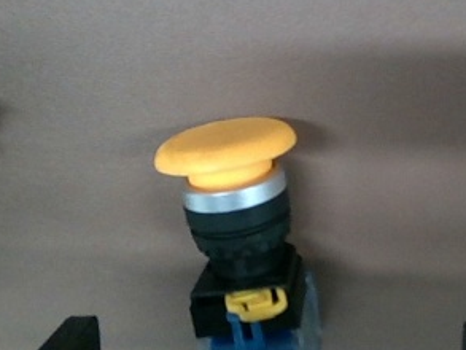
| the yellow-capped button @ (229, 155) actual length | 1.5 inches. |
